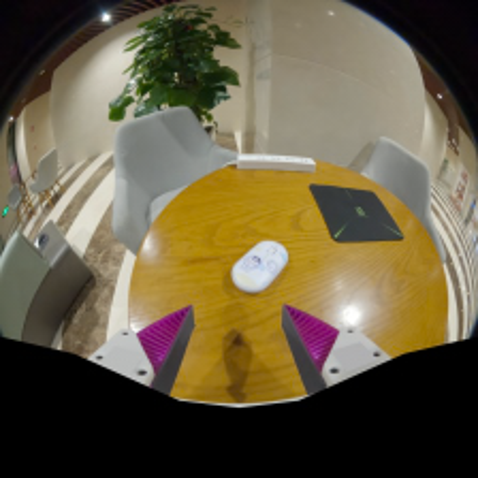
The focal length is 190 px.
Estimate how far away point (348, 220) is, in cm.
37.3
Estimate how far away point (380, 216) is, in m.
0.389
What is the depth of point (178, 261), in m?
0.304
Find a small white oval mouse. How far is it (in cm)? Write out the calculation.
Position in the image: (259, 265)
Opposite edges: (247, 254), (272, 278)
Apparent size = √((272 − 247)² + (278 − 254)²) = 35 px
Real size ≈ 5.1 cm
Depth = focal length × real size / apparent size = 190 × 5.1 / 35 = 27.7 cm
